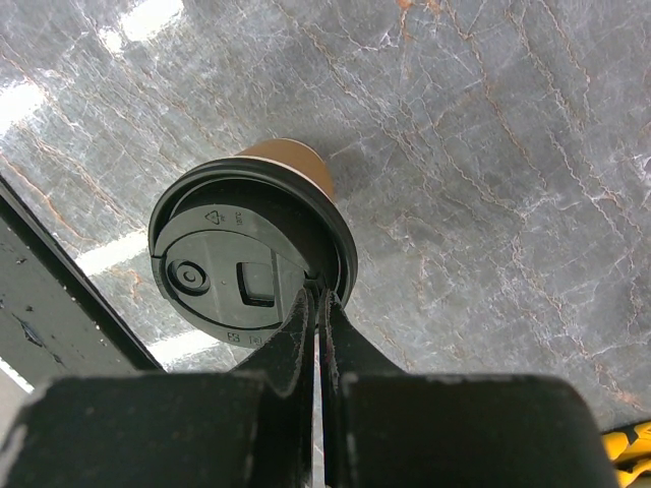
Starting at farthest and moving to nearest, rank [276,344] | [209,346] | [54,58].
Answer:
[209,346] → [54,58] → [276,344]

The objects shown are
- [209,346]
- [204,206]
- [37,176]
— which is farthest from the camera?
[209,346]

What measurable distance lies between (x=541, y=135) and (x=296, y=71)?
6.06 inches

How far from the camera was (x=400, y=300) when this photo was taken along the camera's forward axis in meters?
0.308

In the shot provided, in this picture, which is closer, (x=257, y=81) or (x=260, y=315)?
(x=260, y=315)

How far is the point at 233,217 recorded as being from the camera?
0.140 m

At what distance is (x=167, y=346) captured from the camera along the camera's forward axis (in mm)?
353

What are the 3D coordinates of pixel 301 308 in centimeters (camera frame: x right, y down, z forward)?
(-0.7, 2.0, 12.3)

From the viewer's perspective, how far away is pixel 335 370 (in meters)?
0.078

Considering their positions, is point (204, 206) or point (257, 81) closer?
point (204, 206)

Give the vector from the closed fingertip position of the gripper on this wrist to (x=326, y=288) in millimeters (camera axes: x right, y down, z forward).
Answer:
(3, -5, 0)

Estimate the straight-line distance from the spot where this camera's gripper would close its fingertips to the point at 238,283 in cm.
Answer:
3.3

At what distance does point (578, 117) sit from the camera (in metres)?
0.235

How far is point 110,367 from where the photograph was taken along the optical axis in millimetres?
371

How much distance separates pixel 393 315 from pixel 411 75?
0.176 meters

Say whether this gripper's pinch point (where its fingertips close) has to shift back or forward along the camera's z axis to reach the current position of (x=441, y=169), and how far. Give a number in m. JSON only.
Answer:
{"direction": "forward", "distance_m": 0.108}

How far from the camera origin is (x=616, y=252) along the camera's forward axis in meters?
0.274

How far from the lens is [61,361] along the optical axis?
368 millimetres

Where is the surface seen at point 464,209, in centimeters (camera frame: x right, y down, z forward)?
(9.5, -2.4, 26.9)

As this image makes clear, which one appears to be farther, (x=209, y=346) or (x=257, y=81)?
(x=209, y=346)

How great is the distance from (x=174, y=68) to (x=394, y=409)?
0.260 m

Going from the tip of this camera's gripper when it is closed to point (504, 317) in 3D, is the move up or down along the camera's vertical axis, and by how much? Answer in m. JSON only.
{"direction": "down", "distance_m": 0.036}

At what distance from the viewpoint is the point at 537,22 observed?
0.214 meters

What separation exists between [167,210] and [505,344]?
280mm

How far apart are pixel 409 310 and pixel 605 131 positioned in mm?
175

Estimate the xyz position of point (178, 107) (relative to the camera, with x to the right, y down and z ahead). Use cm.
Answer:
(-9.2, -8.8, 25.2)
